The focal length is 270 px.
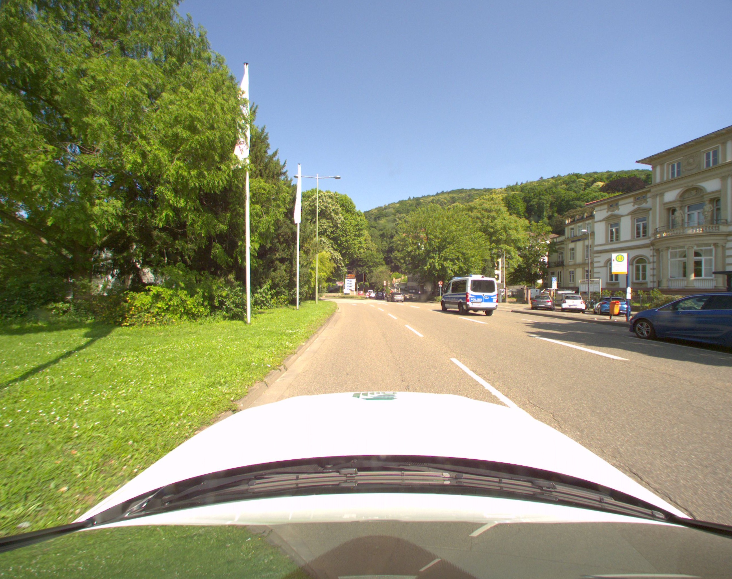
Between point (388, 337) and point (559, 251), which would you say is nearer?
point (388, 337)

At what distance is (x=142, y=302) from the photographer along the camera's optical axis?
9018 mm

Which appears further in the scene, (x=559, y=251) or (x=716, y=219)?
(x=559, y=251)

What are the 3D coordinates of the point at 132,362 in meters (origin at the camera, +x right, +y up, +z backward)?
(-4.31, -1.33, -4.95)

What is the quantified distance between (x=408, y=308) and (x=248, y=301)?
13.2 meters

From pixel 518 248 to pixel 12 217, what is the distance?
69118 millimetres

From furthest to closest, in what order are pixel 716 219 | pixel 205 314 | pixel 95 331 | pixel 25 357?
pixel 716 219, pixel 205 314, pixel 95 331, pixel 25 357

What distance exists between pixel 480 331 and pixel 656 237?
27950 millimetres

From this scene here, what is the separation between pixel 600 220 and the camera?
32.1 metres

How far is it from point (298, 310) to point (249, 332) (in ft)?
30.0

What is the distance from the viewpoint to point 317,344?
7.86 meters

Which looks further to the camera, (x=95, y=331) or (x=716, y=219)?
(x=716, y=219)

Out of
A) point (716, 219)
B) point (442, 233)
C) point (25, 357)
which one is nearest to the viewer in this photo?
point (25, 357)

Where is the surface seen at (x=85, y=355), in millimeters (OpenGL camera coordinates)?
(-5750, -1340, -5518)

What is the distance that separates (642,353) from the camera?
641cm

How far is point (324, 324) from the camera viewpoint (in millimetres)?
11656

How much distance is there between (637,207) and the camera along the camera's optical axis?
2861cm

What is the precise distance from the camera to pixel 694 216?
80.5 ft

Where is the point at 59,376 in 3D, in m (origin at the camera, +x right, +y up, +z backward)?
(-4.70, -1.32, -4.13)

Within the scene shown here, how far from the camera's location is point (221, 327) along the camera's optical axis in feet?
32.1

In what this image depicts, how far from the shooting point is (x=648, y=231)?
27.8 m

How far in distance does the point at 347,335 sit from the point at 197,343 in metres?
4.35

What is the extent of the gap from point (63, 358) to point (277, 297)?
15.3m
